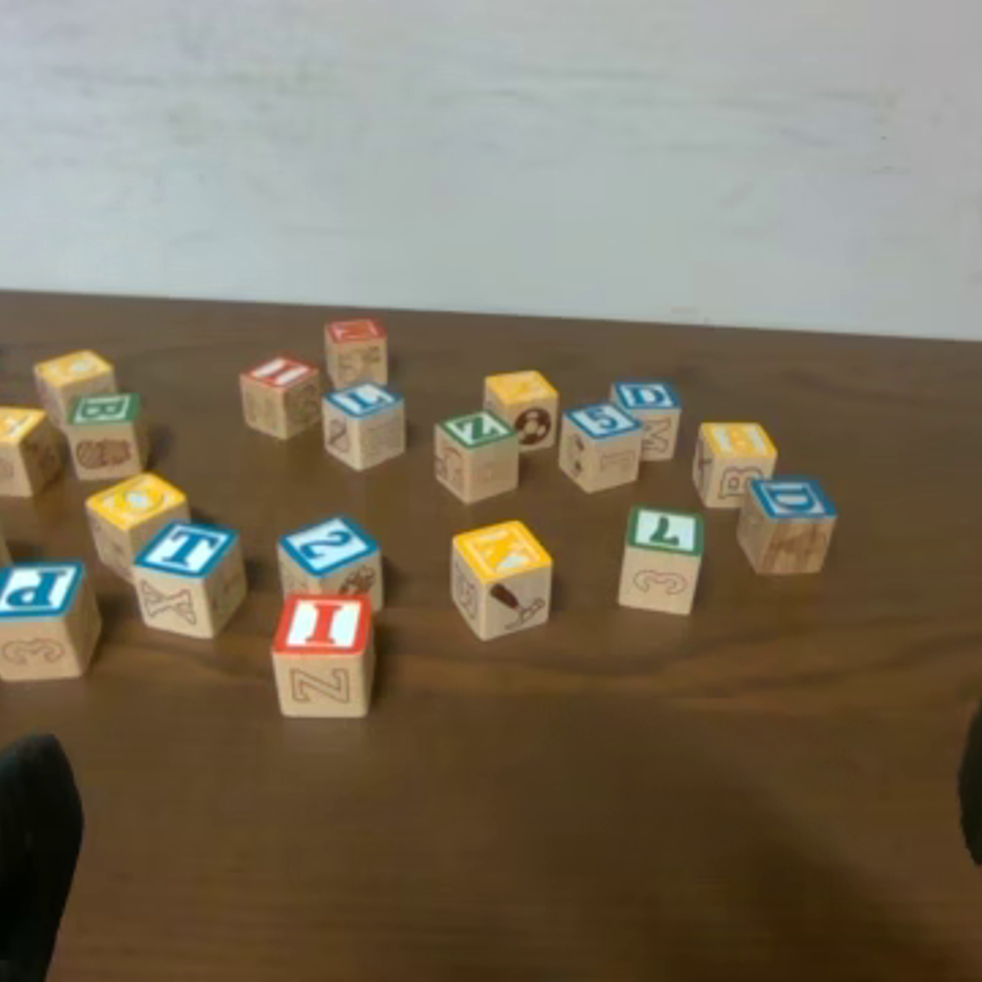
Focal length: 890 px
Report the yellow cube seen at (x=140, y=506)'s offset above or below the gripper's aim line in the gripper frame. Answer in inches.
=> It's 3.2 in down.
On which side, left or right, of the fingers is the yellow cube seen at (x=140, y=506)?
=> Left, I think.
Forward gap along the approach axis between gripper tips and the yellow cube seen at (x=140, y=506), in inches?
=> Estimated 9.7 in.
